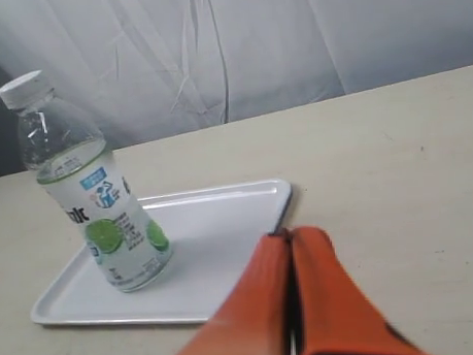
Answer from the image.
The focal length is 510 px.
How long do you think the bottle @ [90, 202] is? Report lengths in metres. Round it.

About 0.23m.

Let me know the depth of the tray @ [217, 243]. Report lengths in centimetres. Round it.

The camera is 53cm from the tray @ [217, 243].

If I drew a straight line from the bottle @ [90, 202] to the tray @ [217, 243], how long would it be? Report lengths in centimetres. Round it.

14cm

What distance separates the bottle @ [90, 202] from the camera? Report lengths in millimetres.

It's 467mm away.

